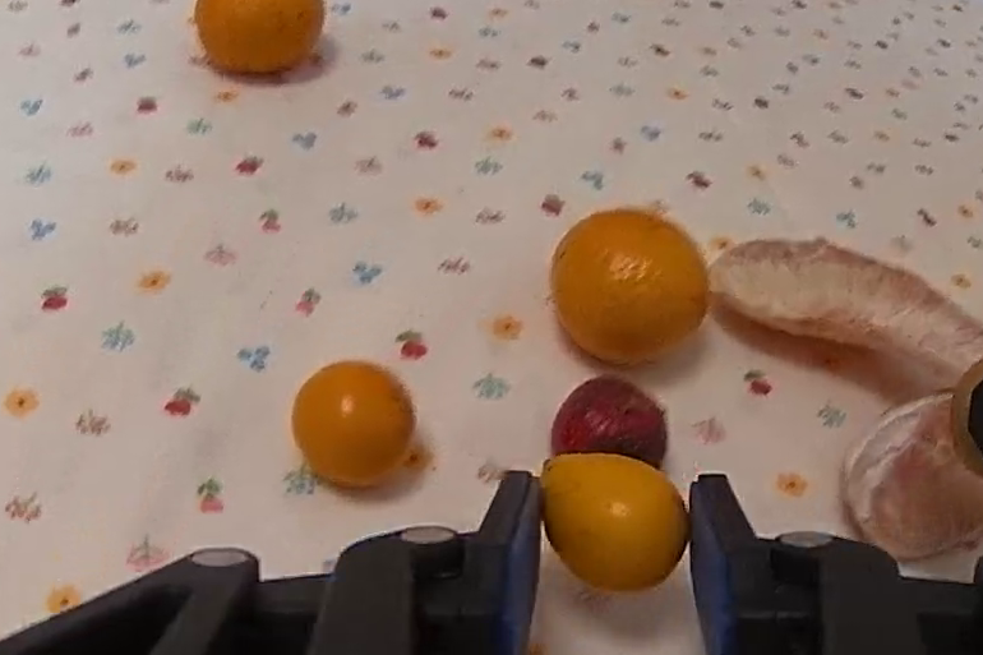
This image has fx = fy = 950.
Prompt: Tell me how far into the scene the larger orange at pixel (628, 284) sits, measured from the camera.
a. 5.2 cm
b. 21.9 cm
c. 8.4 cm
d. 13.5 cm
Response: b

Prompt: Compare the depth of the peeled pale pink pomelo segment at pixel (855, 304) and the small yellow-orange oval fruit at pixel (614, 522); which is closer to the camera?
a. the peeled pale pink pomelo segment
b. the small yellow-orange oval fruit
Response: b

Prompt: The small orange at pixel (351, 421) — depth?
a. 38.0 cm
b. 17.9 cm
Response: b

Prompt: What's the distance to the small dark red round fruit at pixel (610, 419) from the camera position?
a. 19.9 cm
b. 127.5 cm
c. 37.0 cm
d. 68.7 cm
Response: a

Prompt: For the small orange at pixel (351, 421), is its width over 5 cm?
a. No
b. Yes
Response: a

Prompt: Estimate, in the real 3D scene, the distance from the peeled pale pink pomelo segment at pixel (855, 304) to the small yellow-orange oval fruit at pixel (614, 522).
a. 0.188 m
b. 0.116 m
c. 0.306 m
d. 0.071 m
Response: b

